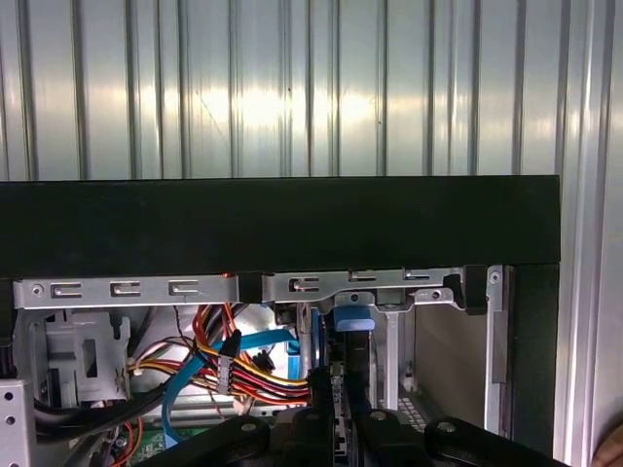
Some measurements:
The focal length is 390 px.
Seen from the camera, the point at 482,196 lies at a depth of 0.15 m.
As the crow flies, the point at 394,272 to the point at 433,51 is 0.25 m.
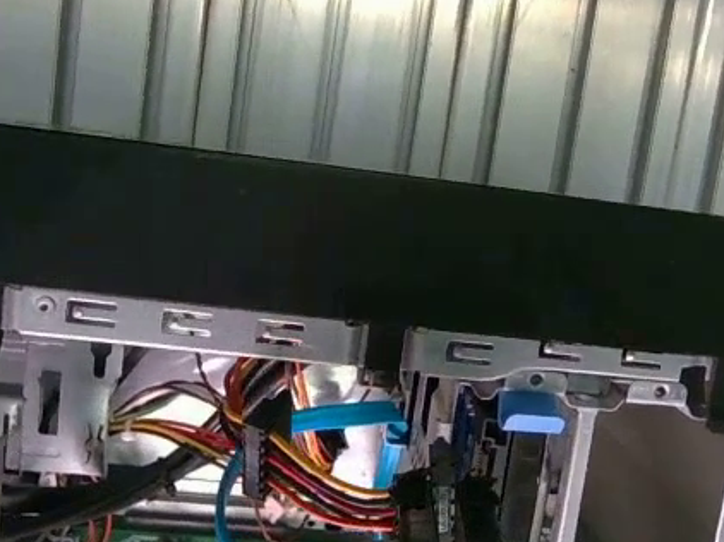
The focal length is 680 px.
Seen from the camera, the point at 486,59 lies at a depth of 0.32 m.
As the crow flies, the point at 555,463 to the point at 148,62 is 0.25 m.
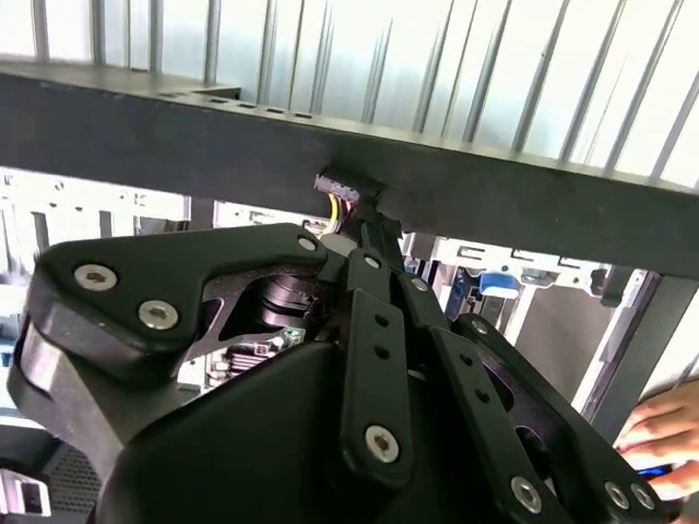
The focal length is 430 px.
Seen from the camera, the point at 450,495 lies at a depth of 0.07 m.
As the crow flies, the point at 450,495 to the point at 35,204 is 0.20 m.
